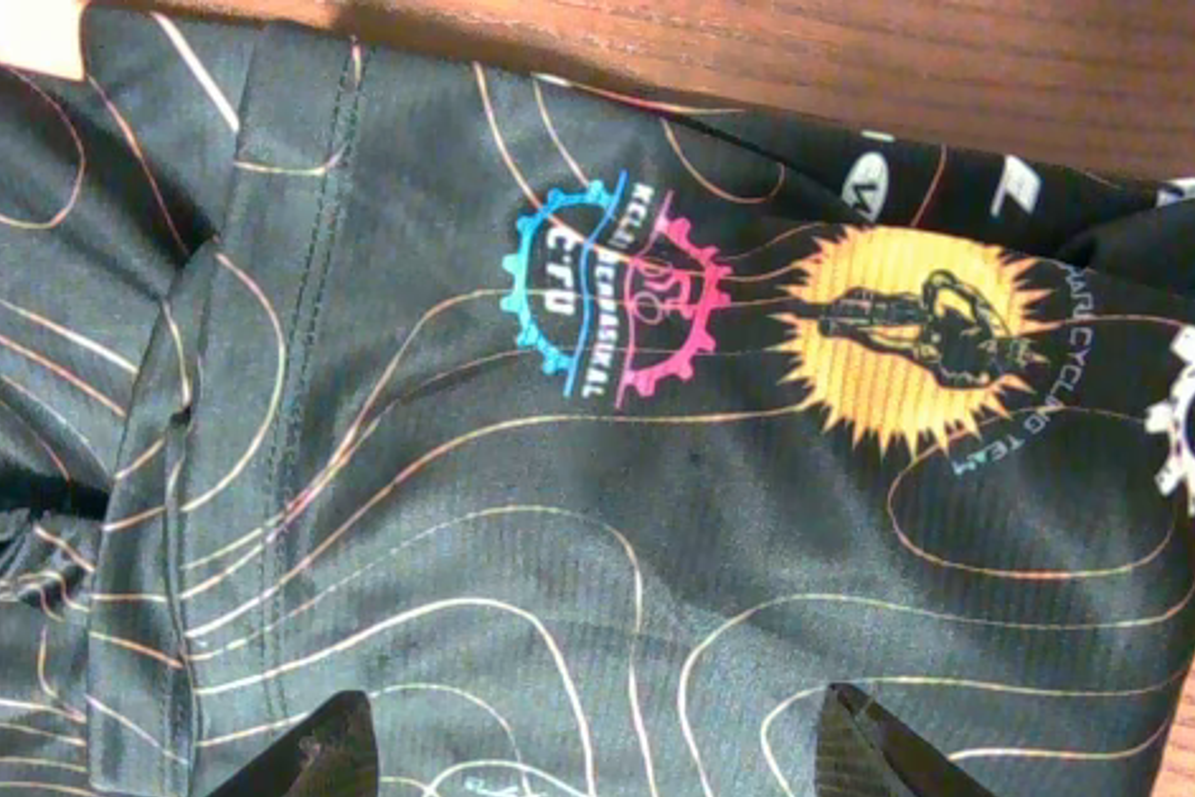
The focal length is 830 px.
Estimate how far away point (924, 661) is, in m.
0.130
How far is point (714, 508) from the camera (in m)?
0.135
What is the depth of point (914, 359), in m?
0.124
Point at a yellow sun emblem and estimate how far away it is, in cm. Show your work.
Position in the image: (912, 321)
Endpoints: (789, 311), (1025, 370)
Apparent size = sqrt((1025 - 789)**2 + (370 - 311)**2) = 243 px
Actual size ~ 3.5 cm
Distance from the camera = focal length * actual size / apparent size = 830 * 3.5 / 243 = 12.0 cm
